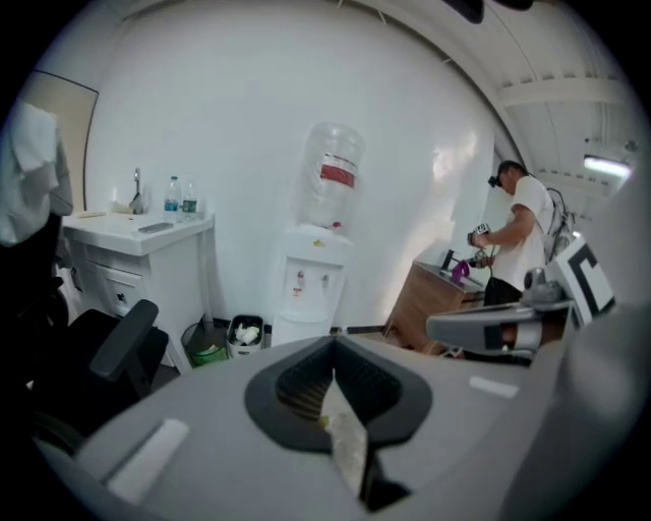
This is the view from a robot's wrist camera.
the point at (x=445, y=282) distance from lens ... 842 millimetres
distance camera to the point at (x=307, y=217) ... 628 millimetres
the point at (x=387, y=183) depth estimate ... 848 millimetres
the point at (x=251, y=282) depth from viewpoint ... 840 millimetres
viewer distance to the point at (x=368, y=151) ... 757 millimetres
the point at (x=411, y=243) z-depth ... 1046 millimetres
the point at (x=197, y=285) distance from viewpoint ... 705 millimetres
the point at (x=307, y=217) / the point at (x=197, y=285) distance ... 722 millimetres
